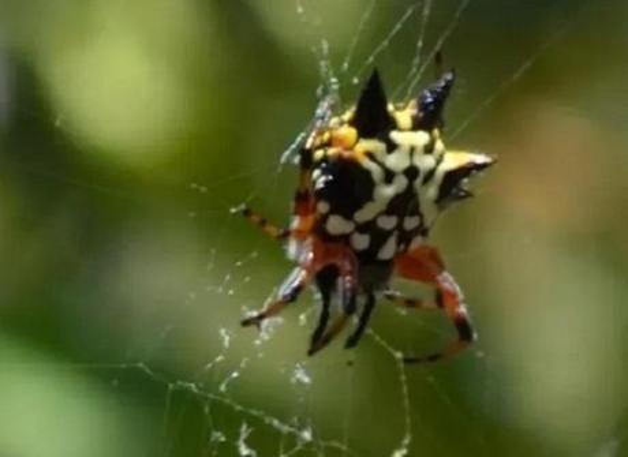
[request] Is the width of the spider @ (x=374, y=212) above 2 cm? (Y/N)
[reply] N.
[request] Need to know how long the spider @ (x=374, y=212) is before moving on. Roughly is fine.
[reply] It comes to about 1 cm.
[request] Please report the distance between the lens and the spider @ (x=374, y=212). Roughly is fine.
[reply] Roughly 10 cm.
